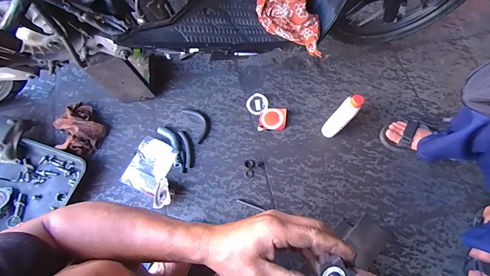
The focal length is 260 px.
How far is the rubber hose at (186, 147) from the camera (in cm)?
79.9
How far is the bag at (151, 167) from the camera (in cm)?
75.6
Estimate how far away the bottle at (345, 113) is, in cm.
76.4
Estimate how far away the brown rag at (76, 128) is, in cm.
78.6
